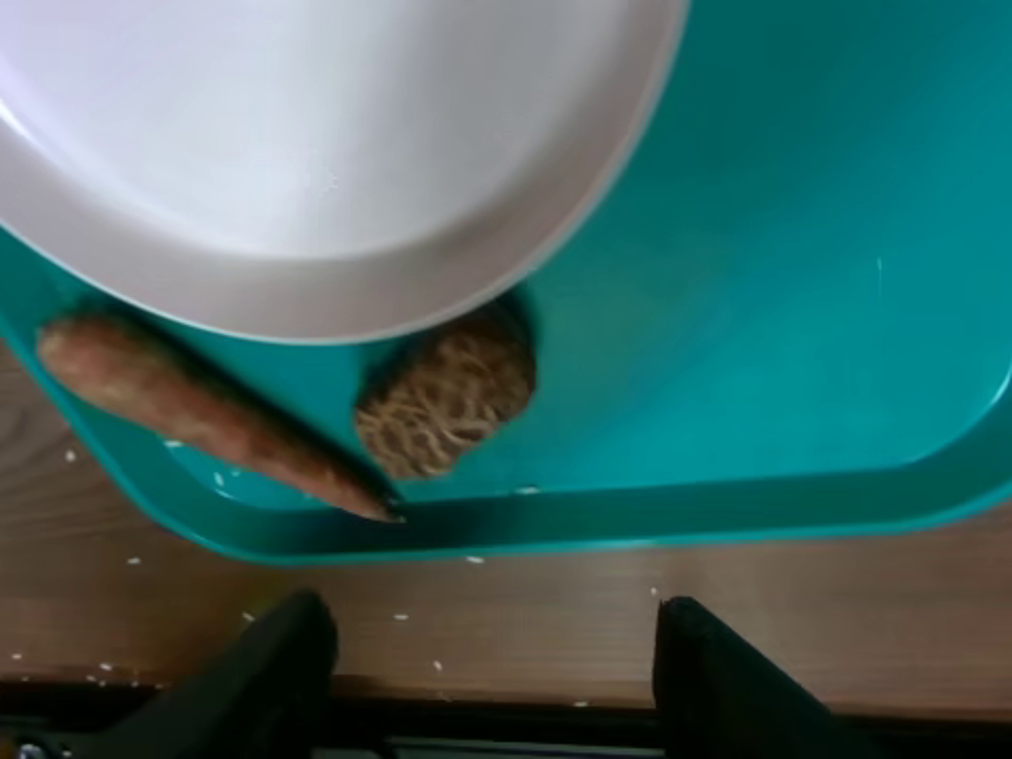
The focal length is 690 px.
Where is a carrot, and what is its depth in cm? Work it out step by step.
Position in the image: (110, 361)
Endpoints: (44, 329), (382, 497)
Apparent size = √((382 − 44)² + (497 − 329)²) = 377 px
True size ≈ 11.6 cm
Depth = focal length × true size ÷ apparent size = 690 × 11.6 ÷ 377 = 21.2 cm
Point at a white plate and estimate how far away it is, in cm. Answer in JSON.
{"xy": [304, 167], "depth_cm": 17.2}
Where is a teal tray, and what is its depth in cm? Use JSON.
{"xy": [838, 302], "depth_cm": 18.2}
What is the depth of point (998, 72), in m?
0.143
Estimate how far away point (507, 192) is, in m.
0.167
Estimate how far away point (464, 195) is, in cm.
17.0
